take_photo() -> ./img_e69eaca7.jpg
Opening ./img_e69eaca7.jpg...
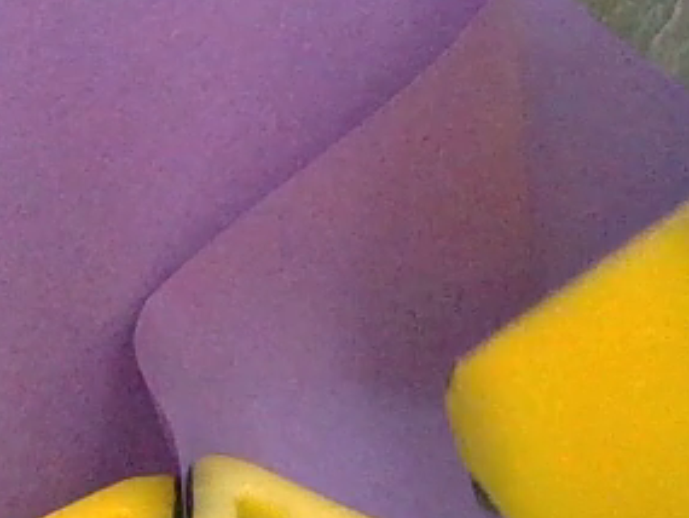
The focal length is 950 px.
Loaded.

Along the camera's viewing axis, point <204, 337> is 98 mm out.
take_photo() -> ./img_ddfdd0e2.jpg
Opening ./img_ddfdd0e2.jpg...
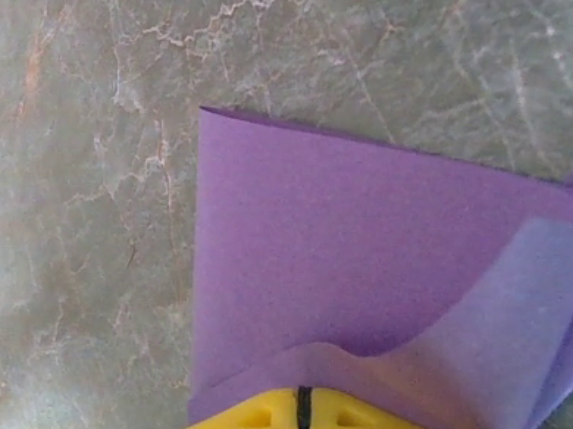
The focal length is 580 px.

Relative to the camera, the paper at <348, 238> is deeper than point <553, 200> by 24 mm.
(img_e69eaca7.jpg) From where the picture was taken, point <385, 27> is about 112 mm away.
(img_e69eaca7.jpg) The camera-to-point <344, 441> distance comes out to 104 mm.
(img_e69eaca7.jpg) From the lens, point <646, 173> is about 127 mm away.
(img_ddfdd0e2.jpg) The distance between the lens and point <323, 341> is 93 mm.
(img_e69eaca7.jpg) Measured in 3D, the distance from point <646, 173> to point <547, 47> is 20 mm.
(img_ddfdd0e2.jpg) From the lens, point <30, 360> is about 224 mm away.
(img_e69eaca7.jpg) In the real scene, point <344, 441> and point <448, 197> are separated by 30 mm, point to point.
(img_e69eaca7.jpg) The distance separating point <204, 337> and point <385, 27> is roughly 42 mm.
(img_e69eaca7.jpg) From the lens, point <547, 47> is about 122 mm away.
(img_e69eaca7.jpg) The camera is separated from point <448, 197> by 113 mm.
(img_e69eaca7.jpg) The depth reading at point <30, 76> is 93 mm.
